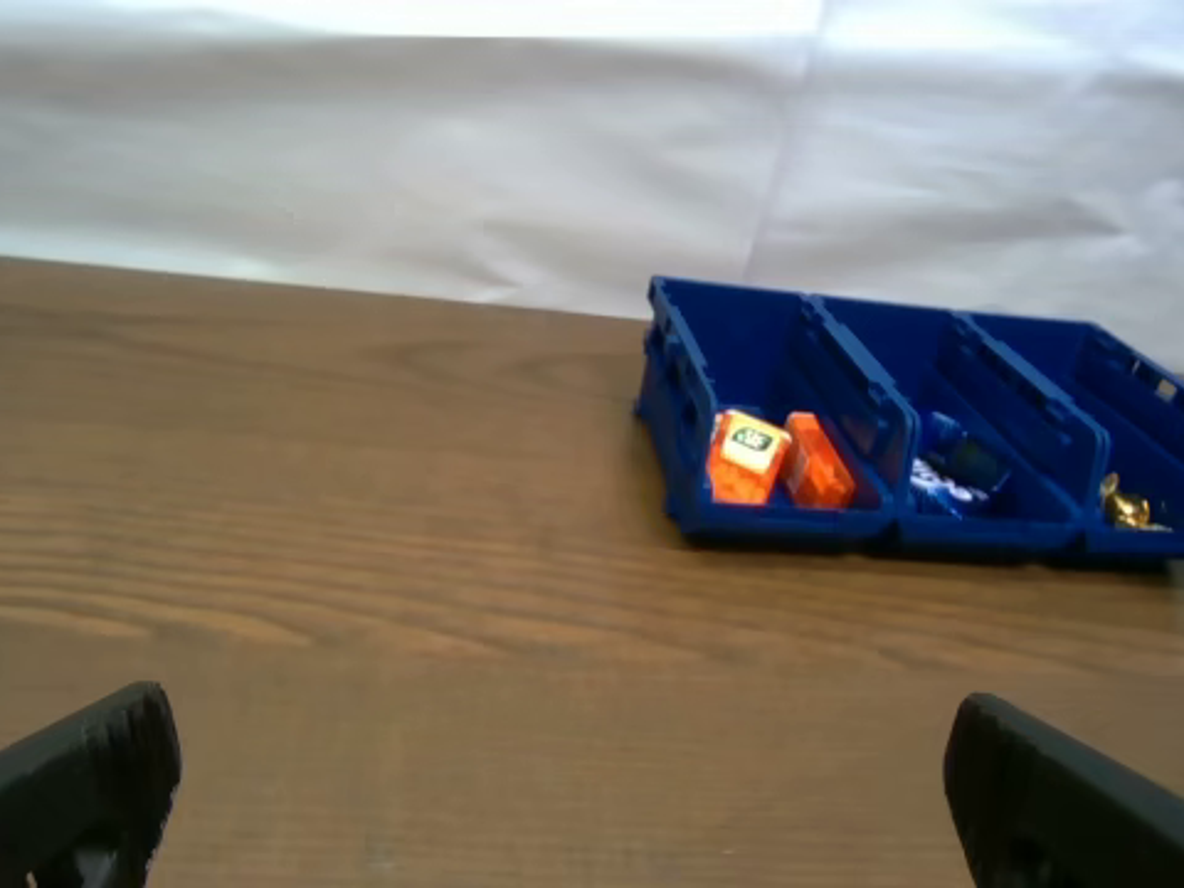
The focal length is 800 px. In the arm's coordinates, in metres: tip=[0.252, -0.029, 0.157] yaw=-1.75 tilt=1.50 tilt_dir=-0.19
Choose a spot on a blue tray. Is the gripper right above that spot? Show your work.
Blue tray: pixel (790, 334)
Spot straight below the gripper: below the picture
Error right in the picture ≈ 0.139 m
Error up in the picture ≈ 0.394 m
Picture right, in the arm's axes = (cos(yaw), sin(yaw)) = (cos(-1.75), sin(-1.75)) = (-0.178, -0.984)
Picture up, in the arm's axes = (-sin(yaw), cos(yaw)) = (0.984, -0.178)
Move = error right × picture right + error up × picture up = 0.139 × (-0.178, -0.984) + 0.394 × (0.984, -0.178) = (0.363, -0.207) m
Goal = tip + move = (0.252, -0.029) + (0.363, -0.207) = (0.615, -0.236) m
Distance to move = √(0.363² + (-0.207)²) = 0.418 m
Lined up (within 0.02 m)? 0.418 ≥ 0.02, so no
